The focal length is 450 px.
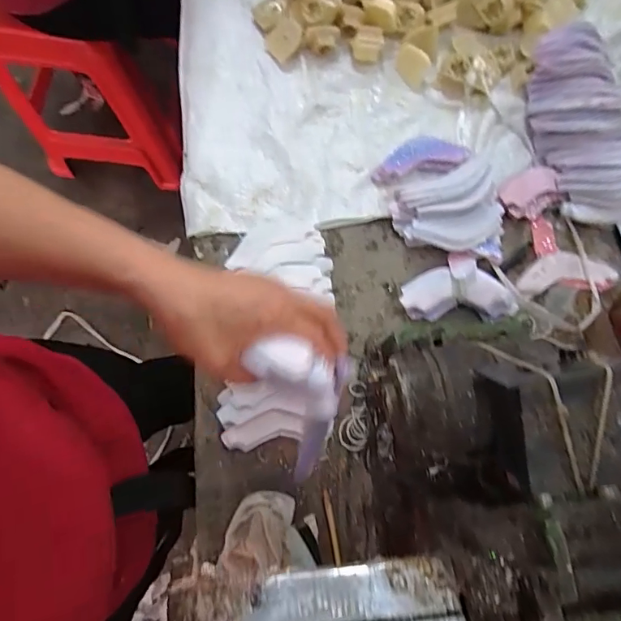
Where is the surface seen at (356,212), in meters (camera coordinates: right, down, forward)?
(0.058, -0.123, 0.572)

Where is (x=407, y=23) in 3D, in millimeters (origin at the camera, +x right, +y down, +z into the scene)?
(133, -390, 621)

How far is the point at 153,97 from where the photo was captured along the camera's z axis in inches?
39.87

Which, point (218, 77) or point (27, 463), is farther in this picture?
point (218, 77)

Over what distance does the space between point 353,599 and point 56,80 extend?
1558 millimetres

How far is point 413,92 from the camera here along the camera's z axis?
617 millimetres

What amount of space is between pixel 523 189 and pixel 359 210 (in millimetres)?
213

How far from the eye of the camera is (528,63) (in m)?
0.612

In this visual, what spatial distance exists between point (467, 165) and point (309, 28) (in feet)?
0.921

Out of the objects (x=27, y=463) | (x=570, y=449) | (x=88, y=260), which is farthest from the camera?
(x=570, y=449)

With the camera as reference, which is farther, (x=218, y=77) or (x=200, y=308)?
(x=218, y=77)

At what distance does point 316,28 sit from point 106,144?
767 millimetres

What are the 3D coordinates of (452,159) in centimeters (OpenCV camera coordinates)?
(18.2, -19.3, 57.9)

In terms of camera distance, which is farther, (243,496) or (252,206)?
(252,206)

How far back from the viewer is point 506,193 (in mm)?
576

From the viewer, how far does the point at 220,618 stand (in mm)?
280

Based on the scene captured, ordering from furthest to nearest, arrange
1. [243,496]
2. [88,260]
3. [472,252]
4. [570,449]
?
[472,252], [243,496], [570,449], [88,260]

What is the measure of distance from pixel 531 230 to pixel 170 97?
0.833 metres

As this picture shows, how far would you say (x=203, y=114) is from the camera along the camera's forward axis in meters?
0.599

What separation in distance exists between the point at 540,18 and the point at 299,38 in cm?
33.3

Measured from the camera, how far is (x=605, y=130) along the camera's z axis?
1.840 ft

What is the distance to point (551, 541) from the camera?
0.882 feet

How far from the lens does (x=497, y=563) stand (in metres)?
0.290
